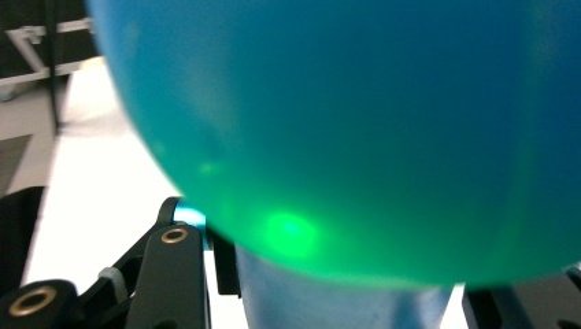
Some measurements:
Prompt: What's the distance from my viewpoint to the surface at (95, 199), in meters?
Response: 0.270 meters

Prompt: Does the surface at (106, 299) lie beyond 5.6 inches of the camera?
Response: no

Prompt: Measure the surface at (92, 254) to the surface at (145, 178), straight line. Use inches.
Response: 3.1 inches

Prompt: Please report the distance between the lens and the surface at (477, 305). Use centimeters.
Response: 6.3 centimeters

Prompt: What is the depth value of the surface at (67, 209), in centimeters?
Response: 26.4 centimeters

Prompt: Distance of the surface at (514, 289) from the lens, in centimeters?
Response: 6.0 centimeters

